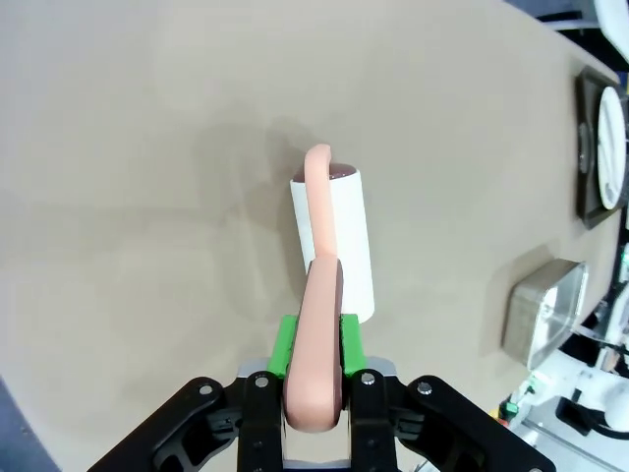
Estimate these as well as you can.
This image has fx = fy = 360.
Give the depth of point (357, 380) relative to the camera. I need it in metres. 0.107 metres
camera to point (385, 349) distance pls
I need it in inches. 12.6 inches
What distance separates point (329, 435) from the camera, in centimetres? 31.3 centimetres
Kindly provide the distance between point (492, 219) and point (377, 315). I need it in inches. 7.0 inches
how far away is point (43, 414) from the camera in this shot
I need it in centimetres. 18.0 centimetres
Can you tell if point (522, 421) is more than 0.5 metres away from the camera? yes
